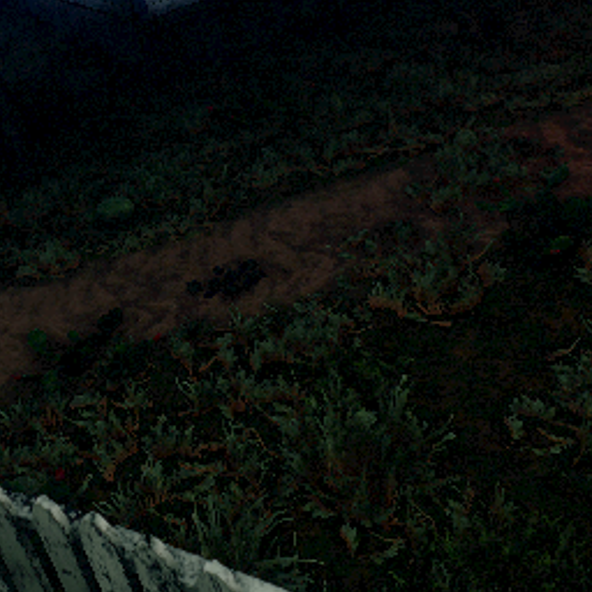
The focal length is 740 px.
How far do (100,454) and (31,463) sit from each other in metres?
0.46

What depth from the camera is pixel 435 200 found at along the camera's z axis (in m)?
6.00

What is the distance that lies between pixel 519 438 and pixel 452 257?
1.82 m

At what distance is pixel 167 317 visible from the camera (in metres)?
5.24

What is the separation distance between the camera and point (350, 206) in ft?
20.7

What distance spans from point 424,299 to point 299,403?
1.21m

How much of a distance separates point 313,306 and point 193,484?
1613 millimetres

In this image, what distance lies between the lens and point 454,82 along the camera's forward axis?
25.8 ft

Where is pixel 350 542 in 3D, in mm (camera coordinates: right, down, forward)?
(207, 1107, 3525)

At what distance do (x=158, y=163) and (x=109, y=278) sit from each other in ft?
7.01

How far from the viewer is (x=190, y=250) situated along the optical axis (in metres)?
6.07

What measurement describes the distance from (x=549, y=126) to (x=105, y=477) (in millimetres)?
4999

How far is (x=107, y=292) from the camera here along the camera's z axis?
5710mm

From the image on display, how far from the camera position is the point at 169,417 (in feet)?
14.4

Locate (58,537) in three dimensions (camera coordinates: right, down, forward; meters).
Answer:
(-0.86, 0.87, 2.60)

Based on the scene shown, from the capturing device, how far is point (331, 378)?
4.37m

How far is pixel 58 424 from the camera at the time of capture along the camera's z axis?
4450 mm

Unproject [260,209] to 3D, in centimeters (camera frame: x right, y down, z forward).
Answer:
(-35, -76, 651)
